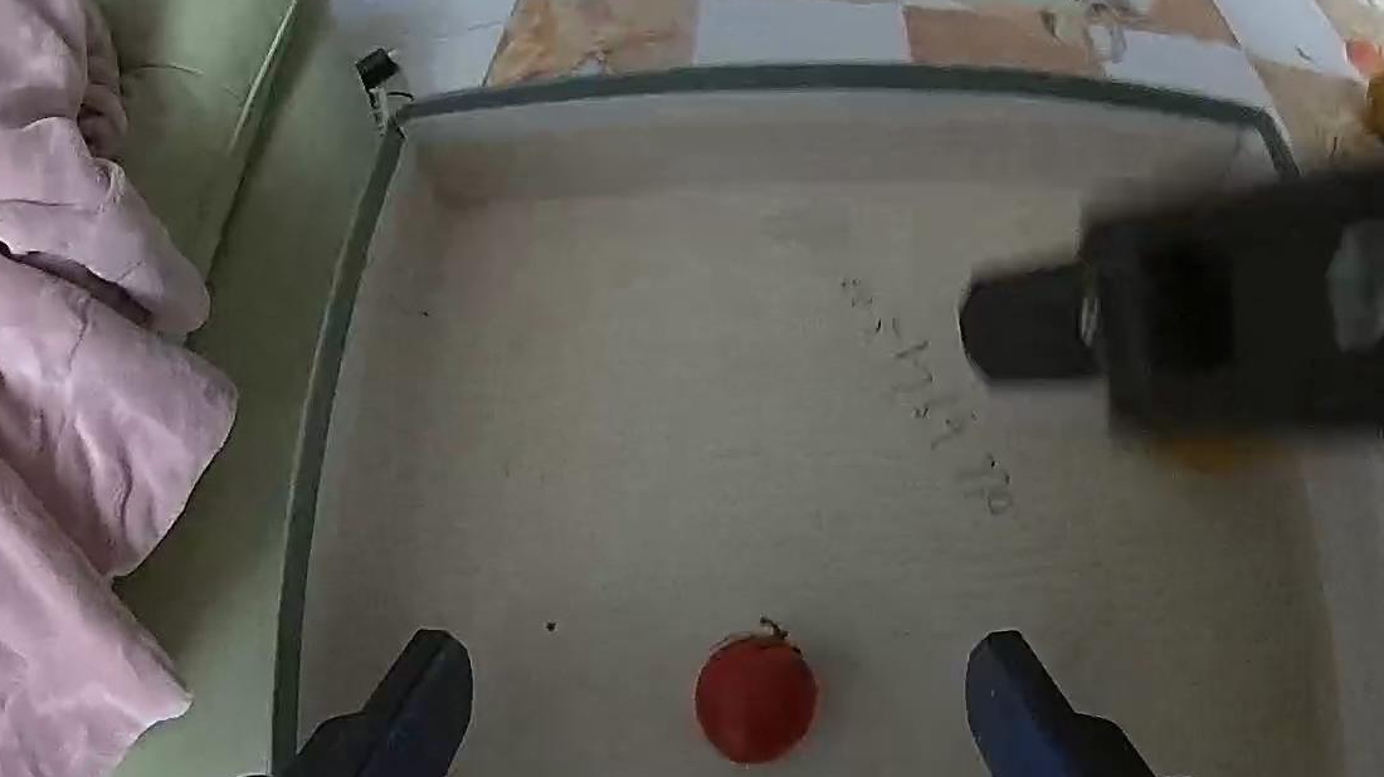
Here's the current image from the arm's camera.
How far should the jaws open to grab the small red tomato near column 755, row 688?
The small red tomato near column 755, row 688 is approximately 19 millimetres in width.

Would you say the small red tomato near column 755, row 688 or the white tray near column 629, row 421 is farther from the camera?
Between the small red tomato near column 755, row 688 and the white tray near column 629, row 421, the greater distance from the camera belongs to the white tray.

